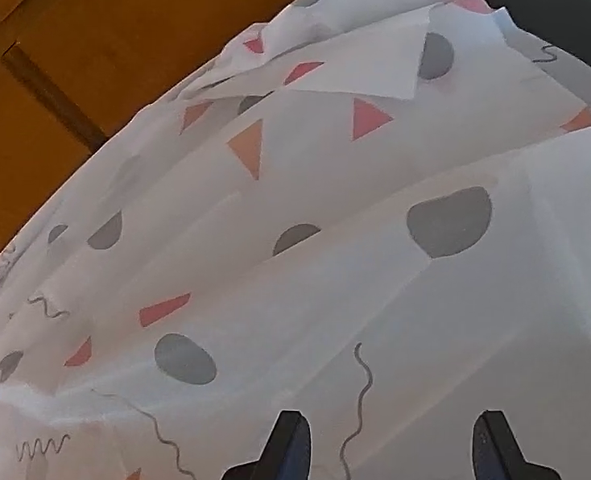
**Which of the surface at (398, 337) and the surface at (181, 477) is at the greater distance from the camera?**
The surface at (181, 477)

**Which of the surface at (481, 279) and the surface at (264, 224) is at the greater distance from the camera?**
The surface at (264, 224)

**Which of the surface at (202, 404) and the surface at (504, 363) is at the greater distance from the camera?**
The surface at (202, 404)

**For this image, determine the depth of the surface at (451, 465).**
168mm

